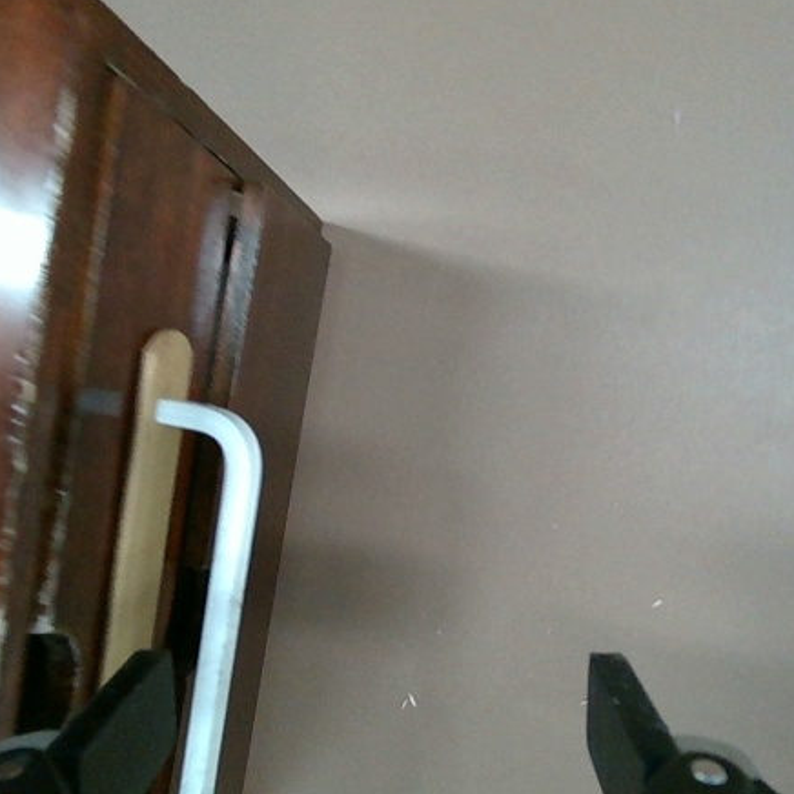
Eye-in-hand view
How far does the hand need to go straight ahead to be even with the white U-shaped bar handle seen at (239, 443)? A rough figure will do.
5cm

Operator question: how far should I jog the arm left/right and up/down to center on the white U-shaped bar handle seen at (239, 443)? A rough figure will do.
left 5cm / up 5cm

